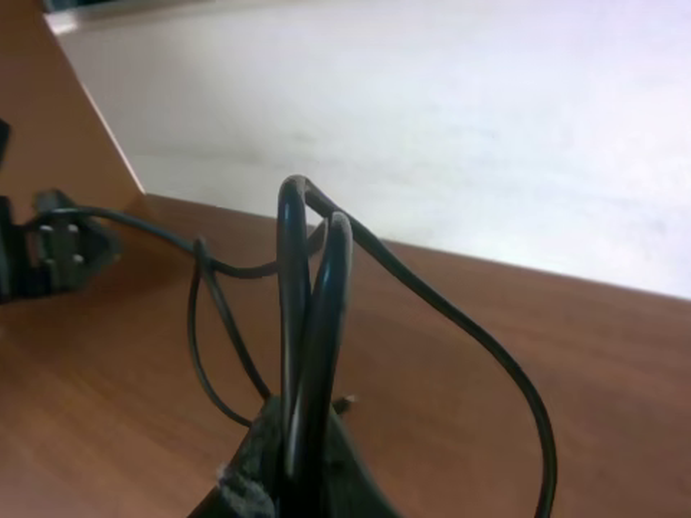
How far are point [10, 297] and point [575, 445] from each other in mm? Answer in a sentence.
It comes to 494mm.
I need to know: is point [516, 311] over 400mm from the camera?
yes
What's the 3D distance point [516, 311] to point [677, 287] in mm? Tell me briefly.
Roughly 174mm.
